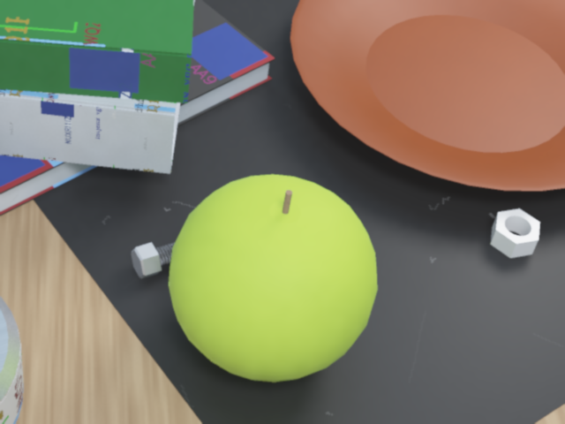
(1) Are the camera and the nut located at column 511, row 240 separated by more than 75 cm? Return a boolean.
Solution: false
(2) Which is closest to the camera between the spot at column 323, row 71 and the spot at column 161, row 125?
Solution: the spot at column 161, row 125
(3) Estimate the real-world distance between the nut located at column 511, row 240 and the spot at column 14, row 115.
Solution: ~22.3 cm
